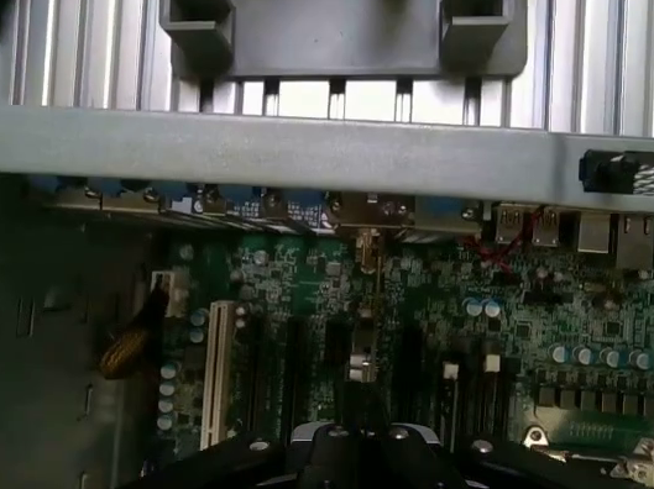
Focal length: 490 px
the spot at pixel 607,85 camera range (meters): 0.280
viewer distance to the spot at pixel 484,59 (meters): 0.274
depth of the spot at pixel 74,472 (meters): 0.203
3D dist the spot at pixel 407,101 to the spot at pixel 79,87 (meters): 0.200
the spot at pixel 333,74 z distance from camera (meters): 0.283
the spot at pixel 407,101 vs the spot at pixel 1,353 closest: spot at pixel 1,353
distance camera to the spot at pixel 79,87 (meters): 0.296
